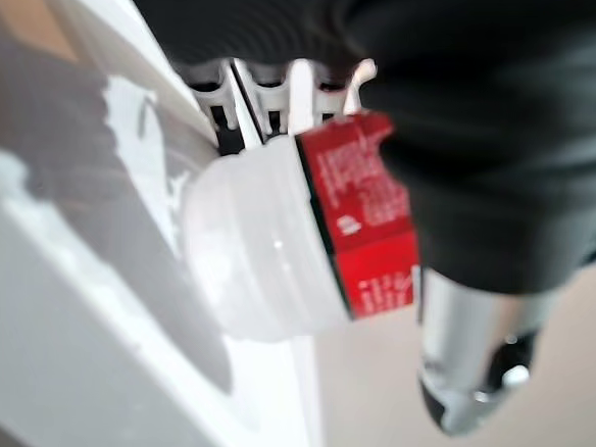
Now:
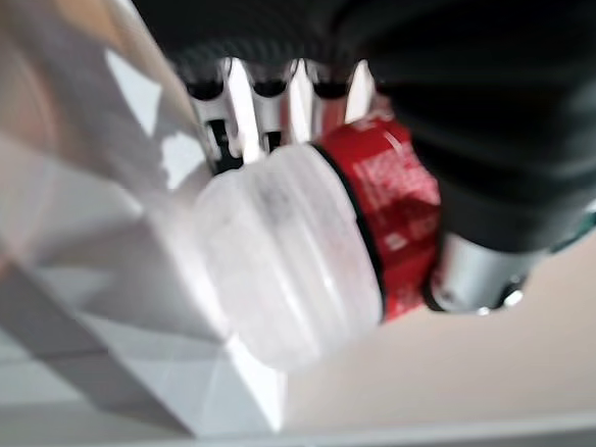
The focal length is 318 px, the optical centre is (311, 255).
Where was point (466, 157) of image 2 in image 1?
on the gripper
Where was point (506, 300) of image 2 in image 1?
on the gripper
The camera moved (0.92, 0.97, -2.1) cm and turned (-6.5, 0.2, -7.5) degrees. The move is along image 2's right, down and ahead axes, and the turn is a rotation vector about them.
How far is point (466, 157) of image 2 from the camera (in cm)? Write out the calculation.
Match in image 1: it moves with the camera, so can't triangulate
Estimated depth ≈ 5.5 cm
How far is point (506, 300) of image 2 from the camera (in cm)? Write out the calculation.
Match in image 1: it moves with the camera, so can't triangulate
Estimated depth ≈ 8.5 cm
